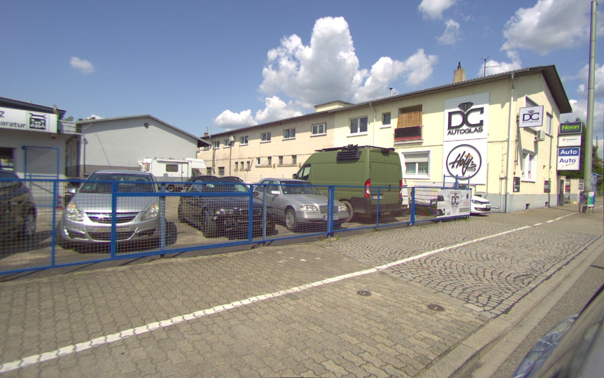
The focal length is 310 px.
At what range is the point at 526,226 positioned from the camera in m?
11.1

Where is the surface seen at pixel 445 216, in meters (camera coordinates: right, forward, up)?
(5.54, 11.70, -1.11)

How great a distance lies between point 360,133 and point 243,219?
1946 cm

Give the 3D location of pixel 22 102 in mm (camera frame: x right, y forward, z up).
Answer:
(-51927, 58886, 14952)

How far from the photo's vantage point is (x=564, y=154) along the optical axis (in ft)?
76.2

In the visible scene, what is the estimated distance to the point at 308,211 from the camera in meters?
8.31

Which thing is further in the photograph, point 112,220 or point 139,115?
point 139,115

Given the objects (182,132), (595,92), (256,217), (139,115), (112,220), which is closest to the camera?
(112,220)

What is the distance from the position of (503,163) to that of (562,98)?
10.7 meters

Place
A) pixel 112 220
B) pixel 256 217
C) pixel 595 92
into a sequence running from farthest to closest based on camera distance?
pixel 595 92
pixel 256 217
pixel 112 220

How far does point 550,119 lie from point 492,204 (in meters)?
9.55

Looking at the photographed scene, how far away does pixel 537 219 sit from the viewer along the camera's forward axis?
1393 centimetres

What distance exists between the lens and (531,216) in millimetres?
14799

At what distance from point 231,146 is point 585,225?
3495cm

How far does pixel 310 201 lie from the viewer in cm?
846

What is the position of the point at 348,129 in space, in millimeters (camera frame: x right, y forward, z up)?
(4102, 25524, 4399)

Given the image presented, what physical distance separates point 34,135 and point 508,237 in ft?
51.9

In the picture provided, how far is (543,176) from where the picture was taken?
2042 cm

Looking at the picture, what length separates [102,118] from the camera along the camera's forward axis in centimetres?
2865

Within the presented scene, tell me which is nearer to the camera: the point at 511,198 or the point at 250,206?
the point at 250,206

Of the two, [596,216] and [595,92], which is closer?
[596,216]

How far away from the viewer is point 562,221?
44.1 ft

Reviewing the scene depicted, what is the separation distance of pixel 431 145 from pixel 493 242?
13.4 metres
